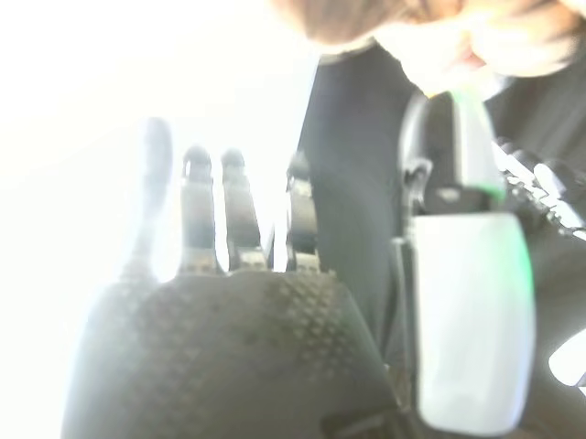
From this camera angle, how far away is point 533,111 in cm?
70.7

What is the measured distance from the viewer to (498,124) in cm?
75.8

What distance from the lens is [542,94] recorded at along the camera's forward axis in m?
0.684
